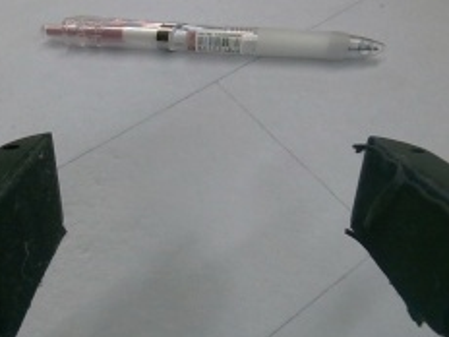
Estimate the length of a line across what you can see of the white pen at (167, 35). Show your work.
Actual size ≈ 15.1 cm
Endpoints: (43, 28), (383, 48)
Apparent size = √((383 - 43)² + (48 - 28)²) = 341 px
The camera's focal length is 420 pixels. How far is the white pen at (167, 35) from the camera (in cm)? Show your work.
Distance = focal length × actual size / apparent size = 420 × 15.1 / 341 = 18.6 cm
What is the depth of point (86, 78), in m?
0.182
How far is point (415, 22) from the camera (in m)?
0.190
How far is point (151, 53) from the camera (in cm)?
18.8
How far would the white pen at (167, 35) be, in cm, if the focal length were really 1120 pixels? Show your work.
Distance = focal length × actual size / apparent size = 1120 × 15.1 / 341 = 49.6 cm
